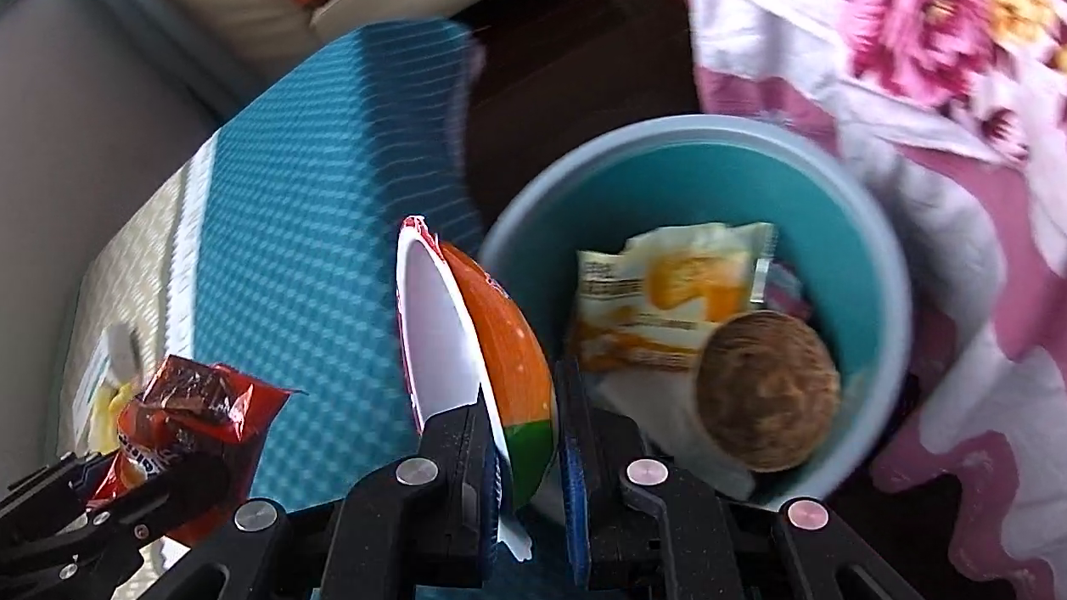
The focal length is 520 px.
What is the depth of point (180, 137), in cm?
97.2
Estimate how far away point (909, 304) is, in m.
0.189
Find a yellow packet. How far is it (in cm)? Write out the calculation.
Position in the image: (648, 305)
Endpoints: (576, 299), (748, 295)
Span in pixels = √((748 - 576)² + (299 - 295)²) = 172 px
True span ≈ 11.3 cm
Distance = focal length · true span / span in pixels = 520 · 11.3 / 172 = 34.2 cm
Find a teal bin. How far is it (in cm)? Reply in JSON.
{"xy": [663, 171], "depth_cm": 31.4}
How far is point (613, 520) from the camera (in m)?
0.071
